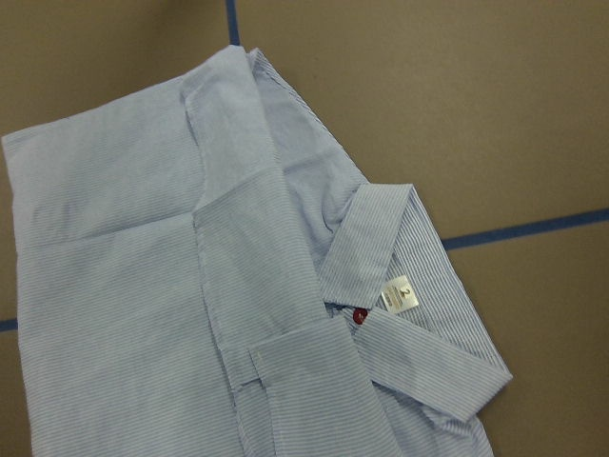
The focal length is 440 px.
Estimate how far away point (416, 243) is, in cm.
35.2
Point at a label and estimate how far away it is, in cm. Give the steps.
Position in the image: (398, 295)
Edge pixels: (392, 280), (404, 309)
Span in the image = sqrt((404 - 392)**2 + (309 - 280)**2) = 31 px
True span ~ 2.4 cm
Distance = focal length * true span / span in the image = 440 * 2.4 / 31 = 34.1 cm
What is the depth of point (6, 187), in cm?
42.5
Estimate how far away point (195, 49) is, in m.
0.450
